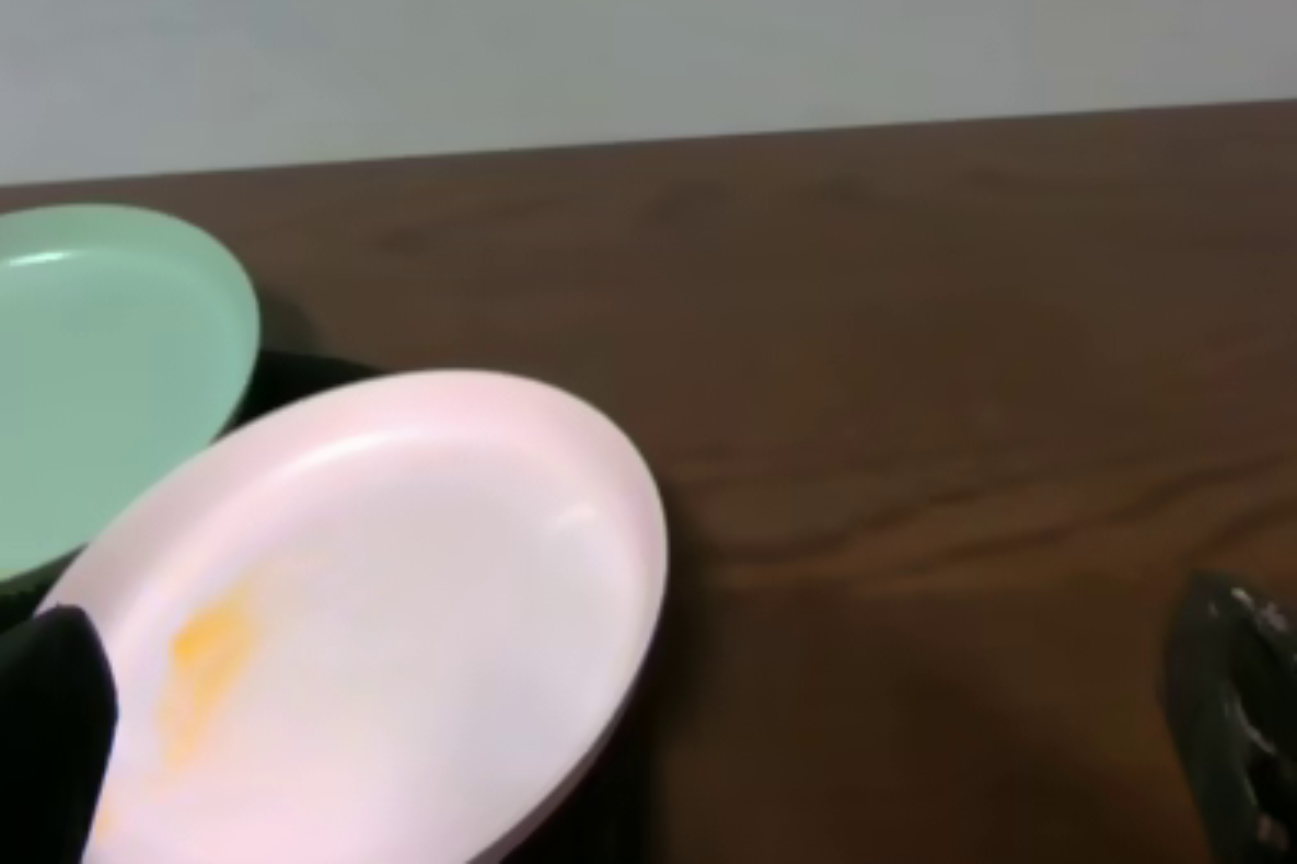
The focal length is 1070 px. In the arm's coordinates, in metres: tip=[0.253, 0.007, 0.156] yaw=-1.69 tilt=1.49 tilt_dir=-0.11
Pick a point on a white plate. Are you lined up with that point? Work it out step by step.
White plate: pixel (369, 638)
Where the gripper would land if it went straight down: below the picture
Gap right in the picture ≈ -0.081 m
Gap up in the picture ≈ 0.148 m
Picture right, in the arm's axes = (cos(yaw), sin(yaw)) = (cos(-1.69), sin(-1.69)) = (-0.119, -0.993)
Picture up, in the arm's axes = (-sin(yaw), cos(yaw)) = (0.993, -0.119)
Move = gap right × picture right + gap up × picture up = -0.081 × (-0.119, -0.993) + 0.148 × (0.993, -0.119) = (0.157, 0.063) m
New position = tip + move = (0.253, 0.007) + (0.157, 0.063) = (0.410, 0.070) m
Length of the move = √(0.157² + 0.063²) = 0.169 m
Lined up (within 0.02 m)? 0.169 ≥ 0.02, so no
